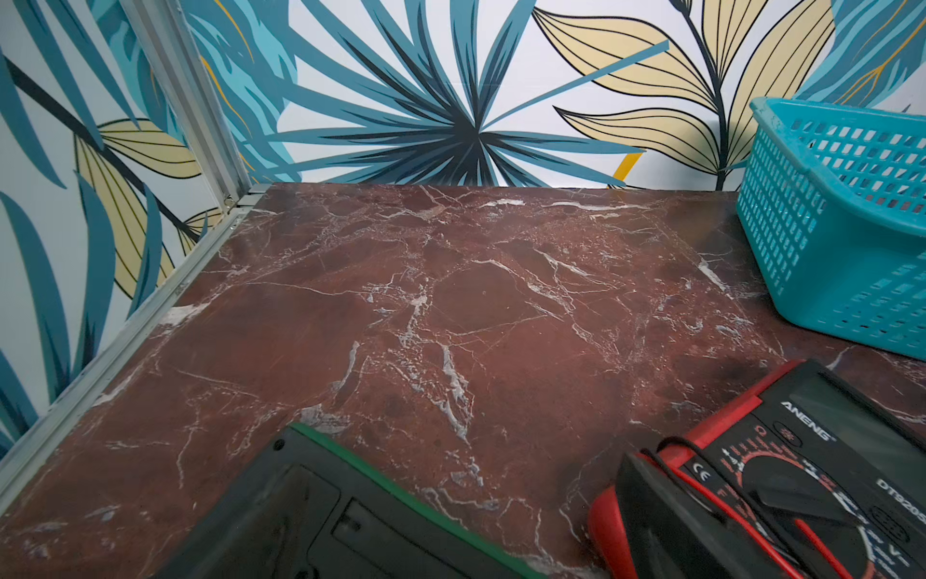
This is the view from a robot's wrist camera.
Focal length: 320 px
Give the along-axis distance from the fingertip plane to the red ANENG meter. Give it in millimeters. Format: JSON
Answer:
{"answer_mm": 29}
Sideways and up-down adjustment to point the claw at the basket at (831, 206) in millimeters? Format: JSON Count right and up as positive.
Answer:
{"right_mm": 237, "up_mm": 38}
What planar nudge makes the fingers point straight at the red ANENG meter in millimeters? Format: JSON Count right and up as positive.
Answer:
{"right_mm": 148, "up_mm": -54}
